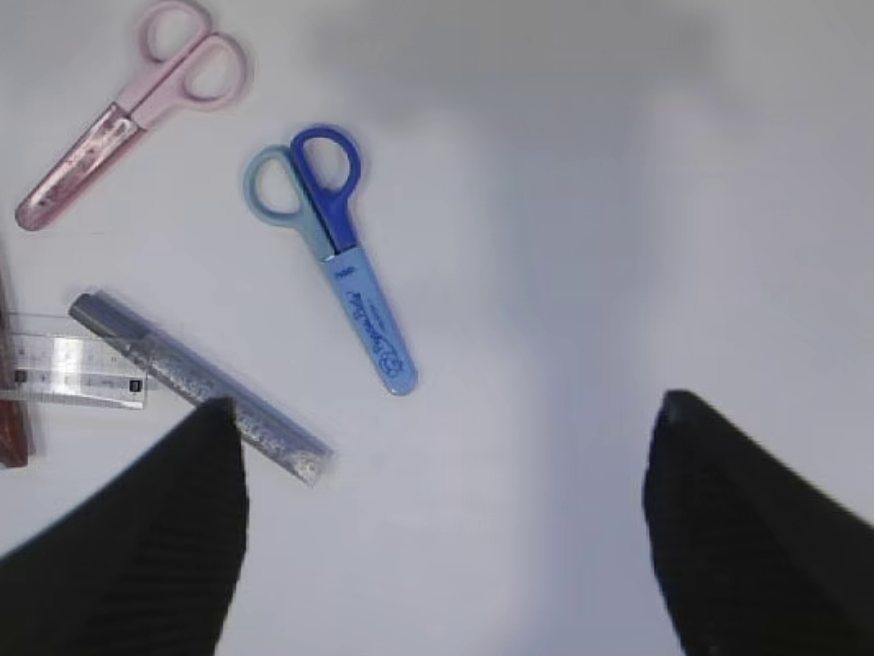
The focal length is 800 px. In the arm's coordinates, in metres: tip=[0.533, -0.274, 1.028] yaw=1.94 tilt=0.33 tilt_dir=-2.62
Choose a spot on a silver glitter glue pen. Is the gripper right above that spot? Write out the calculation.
Silver glitter glue pen: at (153, 351)
Spot straight below the gripper: (458, 253)
Offset right in the picture: about -0.132 m
Offset up in the picture: about -0.042 m
Picture right, in the arm's axes = (cos(yaw), sin(yaw)) = (cos(1.94), sin(1.94)) = (-0.361, 0.933)
Picture up, in the arm's axes = (-sin(yaw), cos(yaw)) = (-0.933, -0.361)
Move = offset right * picture right + offset up * picture up = -0.132 * (-0.361, 0.933) + (-0.042) * (-0.933, -0.361) = (0.087, -0.108) m
New position = tip + move = (0.533, -0.274) + (0.087, -0.108) = (0.620, -0.382) m
Length of the move = sqrt(0.087^2 + (-0.108)^2) = 0.139 m
Lined up (within 0.02 m)? 0.139 >= 0.02, so no
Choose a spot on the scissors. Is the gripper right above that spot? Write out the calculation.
Scissors: at (156, 91)
Spot straight below the gripper: (458, 253)
Offset right in the picture: about -0.132 m
Offset up in the picture: about 0.070 m
Picture right, in the arm's axes = (cos(yaw), sin(yaw)) = (cos(1.94), sin(1.94)) = (-0.361, 0.933)
Picture up, in the arm's axes = (-sin(yaw), cos(yaw)) = (-0.933, -0.361)
Move = offset right * picture right + offset up * picture up = -0.132 * (-0.361, 0.933) + 0.070 * (-0.933, -0.361) = (-0.018, -0.148) m
New position = tip + move = (0.533, -0.274) + (-0.018, -0.148) = (0.515, -0.422) m
Length of the move = sqrt((-0.018)^2 + (-0.148)^2) = 0.149 m
Lined up (within 0.02 m)? 0.149 >= 0.02, so no
